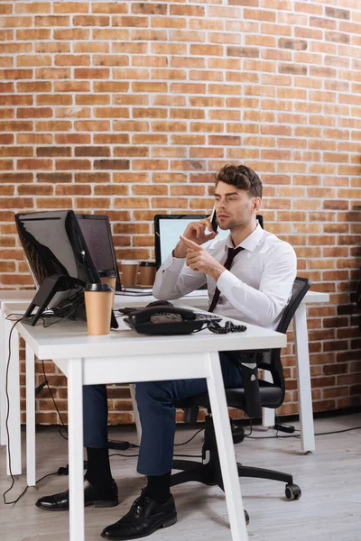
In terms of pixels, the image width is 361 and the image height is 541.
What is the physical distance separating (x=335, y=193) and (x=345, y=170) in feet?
0.52

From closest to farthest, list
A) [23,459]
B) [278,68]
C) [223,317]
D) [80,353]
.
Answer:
[80,353] → [223,317] → [23,459] → [278,68]

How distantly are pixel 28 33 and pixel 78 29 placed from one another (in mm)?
276

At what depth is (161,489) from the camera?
2.21 m

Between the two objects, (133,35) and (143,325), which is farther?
(133,35)

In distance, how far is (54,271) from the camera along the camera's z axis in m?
2.12

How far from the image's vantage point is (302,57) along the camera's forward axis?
3.75 meters

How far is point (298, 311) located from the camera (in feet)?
10.7

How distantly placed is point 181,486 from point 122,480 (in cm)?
26

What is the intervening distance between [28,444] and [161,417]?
2.92 feet

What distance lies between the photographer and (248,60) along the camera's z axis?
144 inches

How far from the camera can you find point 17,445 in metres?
2.83

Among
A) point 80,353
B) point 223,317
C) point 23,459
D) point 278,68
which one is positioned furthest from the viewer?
point 278,68

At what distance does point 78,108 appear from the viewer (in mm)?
3529

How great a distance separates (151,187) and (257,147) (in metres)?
0.67

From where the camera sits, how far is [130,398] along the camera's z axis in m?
3.60

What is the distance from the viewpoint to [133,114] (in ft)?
11.7

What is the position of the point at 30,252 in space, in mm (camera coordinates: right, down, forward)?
(-536, -63, 2289)

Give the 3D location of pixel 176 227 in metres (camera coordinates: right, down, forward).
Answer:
(-0.02, -0.22, 3.35)

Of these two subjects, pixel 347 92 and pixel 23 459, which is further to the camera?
pixel 347 92

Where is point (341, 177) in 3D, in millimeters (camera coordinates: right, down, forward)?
(978, -567, 3896)

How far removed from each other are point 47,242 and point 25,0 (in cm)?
201

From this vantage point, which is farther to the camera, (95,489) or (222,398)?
(95,489)
